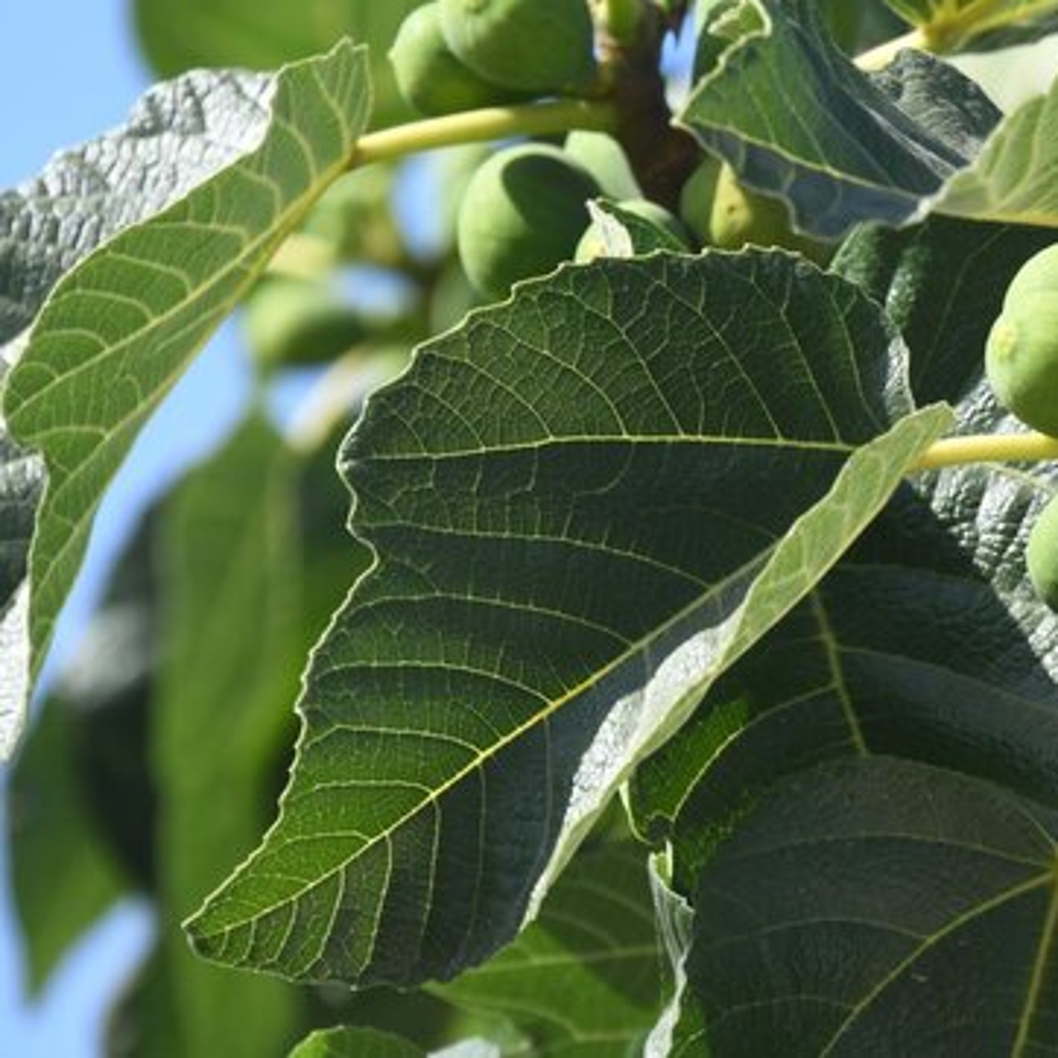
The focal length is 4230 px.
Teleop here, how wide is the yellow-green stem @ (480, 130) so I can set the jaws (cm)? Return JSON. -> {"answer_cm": 0.5}
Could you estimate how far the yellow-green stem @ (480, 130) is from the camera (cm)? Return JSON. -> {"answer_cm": 70.5}
